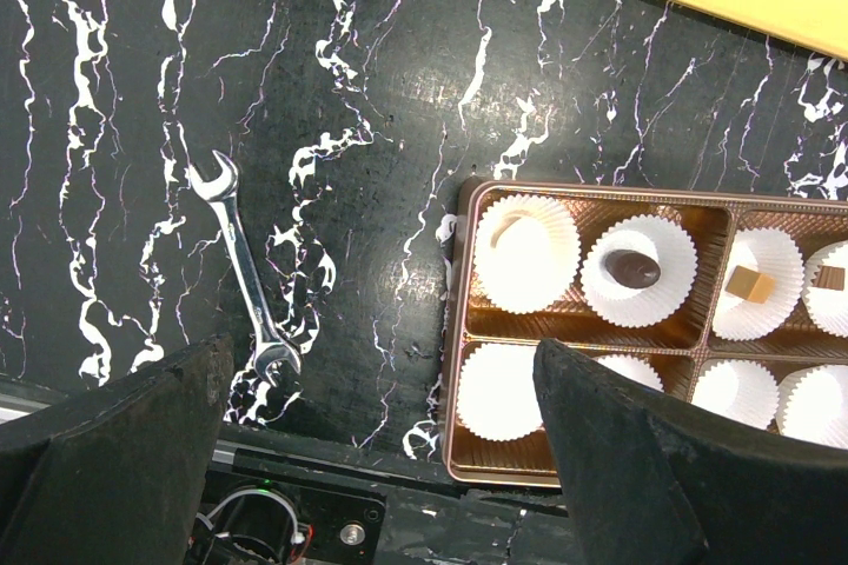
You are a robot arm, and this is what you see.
Compute the distance along the gripper's forward axis from the finger tips to the silver wrench at (275, 352). 12.5 centimetres.
Please report the left/right offset of the light brown cube at (749, 285) from the gripper. 24.6 centimetres right.
Measured only along the gripper's pointing direction, how far away from the fingertips is the light brown cube at (749, 285)? 13.7 centimetres.
Looking at this frame, how far are the fingertips from the brown eight-compartment box at (677, 344)? 26.5 centimetres.
